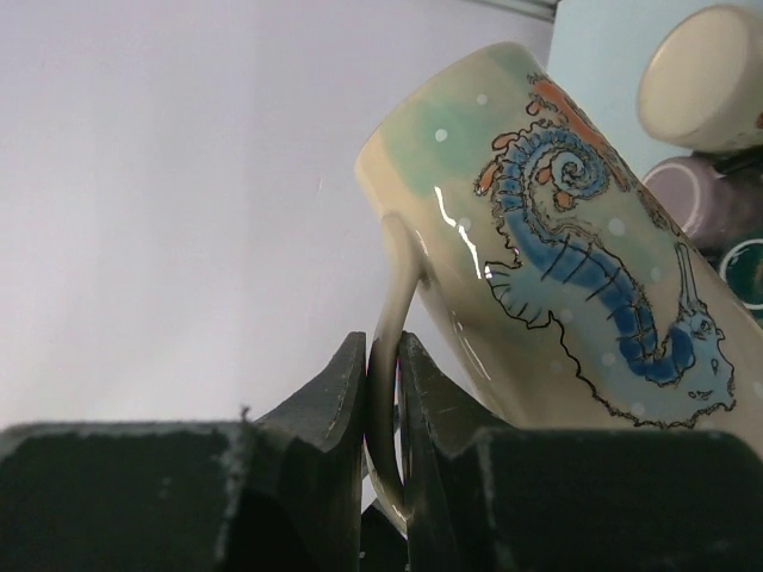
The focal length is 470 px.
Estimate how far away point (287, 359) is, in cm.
79.2
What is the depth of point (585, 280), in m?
0.124
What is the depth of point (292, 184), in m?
0.721
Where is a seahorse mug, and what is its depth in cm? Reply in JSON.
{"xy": [584, 316], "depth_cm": 12.4}
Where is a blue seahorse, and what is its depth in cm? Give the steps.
Position in the image: (680, 374)
Edges: (487, 166), (719, 407)
Apparent span = √((719 − 487)² + (407 − 166)²) = 335 px
Actual span ≈ 8.7 cm
Distance from the camera = focal length × actual span / apparent span = 470 × 8.7 / 335 = 12.2 cm
